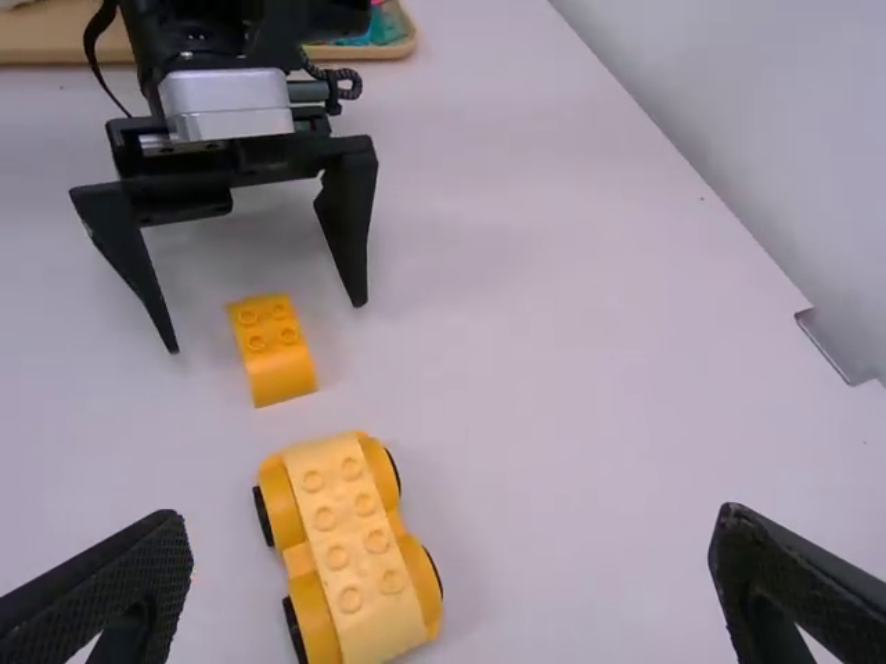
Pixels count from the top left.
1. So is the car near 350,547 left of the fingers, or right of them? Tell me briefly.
From what I can see, left.
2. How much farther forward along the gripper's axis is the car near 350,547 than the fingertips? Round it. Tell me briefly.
It's 8 centimeters.
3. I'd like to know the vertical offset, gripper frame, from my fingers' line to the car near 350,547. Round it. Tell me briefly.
Roughly 9 centimeters down.
